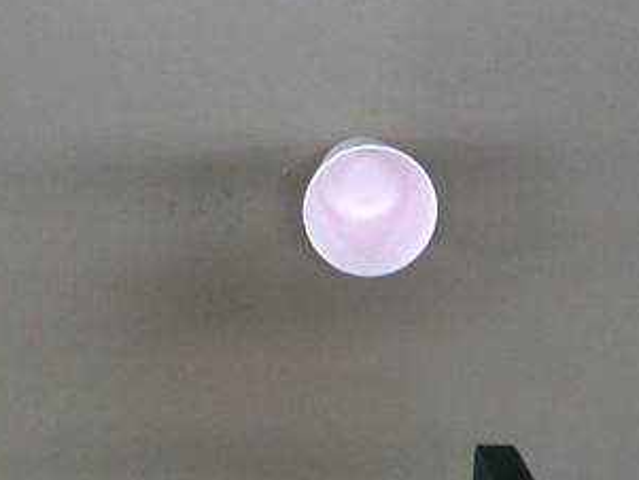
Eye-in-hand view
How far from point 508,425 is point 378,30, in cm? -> around 29.6 centimeters
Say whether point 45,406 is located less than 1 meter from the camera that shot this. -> yep
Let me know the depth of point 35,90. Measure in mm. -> around 517 millimeters
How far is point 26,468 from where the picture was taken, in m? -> around 0.608 meters
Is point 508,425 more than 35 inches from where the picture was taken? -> nope
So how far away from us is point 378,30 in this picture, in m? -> around 0.512 meters
